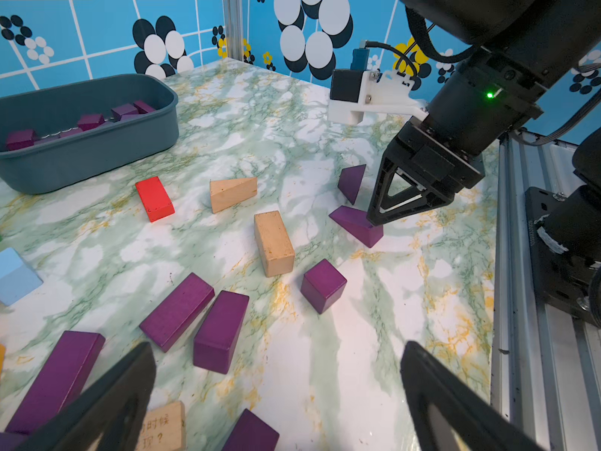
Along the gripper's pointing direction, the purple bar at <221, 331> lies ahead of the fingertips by 3.1 inches.
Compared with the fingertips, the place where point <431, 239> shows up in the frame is higher.
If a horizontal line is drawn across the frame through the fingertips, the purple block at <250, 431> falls below it.
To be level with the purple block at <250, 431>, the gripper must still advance 1.1 inches.
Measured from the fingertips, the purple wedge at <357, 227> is 8.9 inches away.
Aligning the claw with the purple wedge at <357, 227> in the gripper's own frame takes 3.9 inches to the right and 2.4 inches down.
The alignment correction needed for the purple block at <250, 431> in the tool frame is 0.6 inches to the left and 4.6 inches down.
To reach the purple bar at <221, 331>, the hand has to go left.
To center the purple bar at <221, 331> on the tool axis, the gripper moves 1.7 inches to the left and 3.4 inches down.
